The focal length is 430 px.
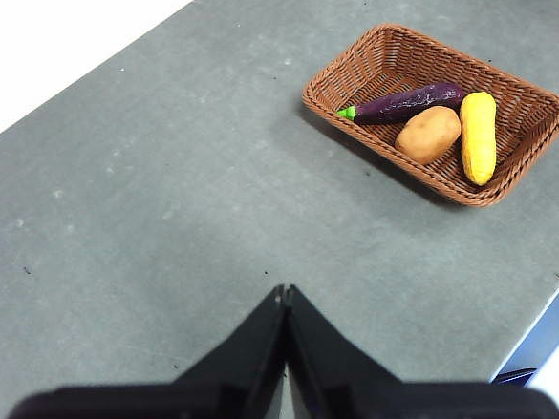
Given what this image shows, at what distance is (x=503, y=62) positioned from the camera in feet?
2.108

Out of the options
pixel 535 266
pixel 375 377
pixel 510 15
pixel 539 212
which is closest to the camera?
pixel 375 377

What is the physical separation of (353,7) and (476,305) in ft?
1.815

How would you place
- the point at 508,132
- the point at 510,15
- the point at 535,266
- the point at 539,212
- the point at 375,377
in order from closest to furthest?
the point at 375,377 < the point at 535,266 < the point at 539,212 < the point at 508,132 < the point at 510,15

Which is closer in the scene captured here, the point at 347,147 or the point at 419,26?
the point at 347,147

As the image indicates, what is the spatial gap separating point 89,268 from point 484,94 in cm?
55.6

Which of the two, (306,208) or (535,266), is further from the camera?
(306,208)

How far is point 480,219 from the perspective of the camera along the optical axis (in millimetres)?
521

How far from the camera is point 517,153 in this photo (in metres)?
0.521

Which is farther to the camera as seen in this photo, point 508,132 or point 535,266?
point 508,132

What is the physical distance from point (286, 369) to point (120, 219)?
0.527m

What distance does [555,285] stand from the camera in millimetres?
468

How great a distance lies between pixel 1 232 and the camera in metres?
0.633

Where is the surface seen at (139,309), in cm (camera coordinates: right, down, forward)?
(-17.1, 12.3, 53.5)

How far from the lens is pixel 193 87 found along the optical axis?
72.7 cm

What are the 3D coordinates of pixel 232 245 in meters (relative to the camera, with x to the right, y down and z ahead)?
(-0.060, 0.047, 0.560)

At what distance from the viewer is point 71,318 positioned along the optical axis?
0.544m

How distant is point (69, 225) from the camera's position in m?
0.620

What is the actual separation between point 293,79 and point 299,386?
25.53 inches

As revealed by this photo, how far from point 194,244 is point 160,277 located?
0.059 m

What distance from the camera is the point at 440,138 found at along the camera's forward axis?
0.515 m

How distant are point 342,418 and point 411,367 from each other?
0.431m

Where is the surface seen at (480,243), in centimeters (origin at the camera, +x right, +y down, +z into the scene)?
(23.5, 4.0, 50.6)
